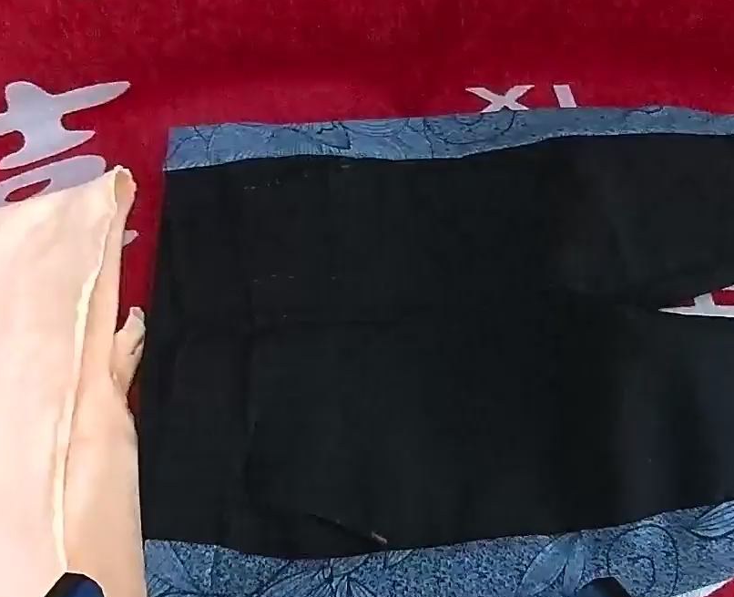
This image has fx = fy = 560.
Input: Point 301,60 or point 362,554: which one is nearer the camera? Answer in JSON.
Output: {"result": "point 362,554"}
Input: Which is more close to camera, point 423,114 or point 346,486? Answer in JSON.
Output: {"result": "point 346,486"}
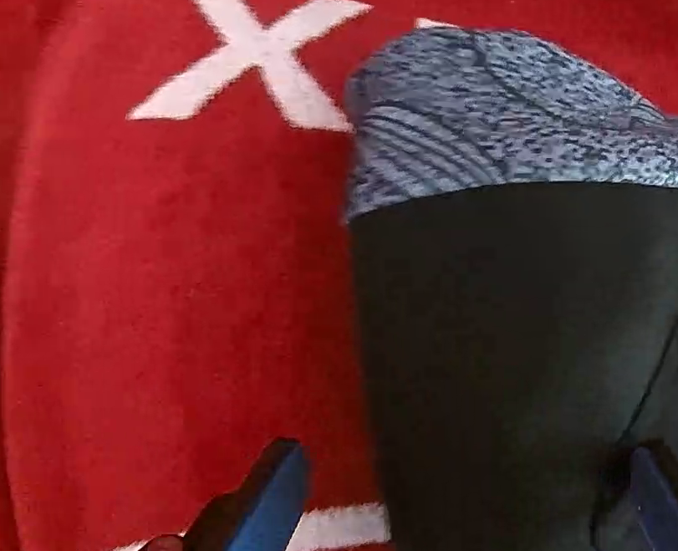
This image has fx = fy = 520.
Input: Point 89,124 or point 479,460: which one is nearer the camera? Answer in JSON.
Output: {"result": "point 479,460"}
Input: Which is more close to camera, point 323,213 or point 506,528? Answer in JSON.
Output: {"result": "point 506,528"}
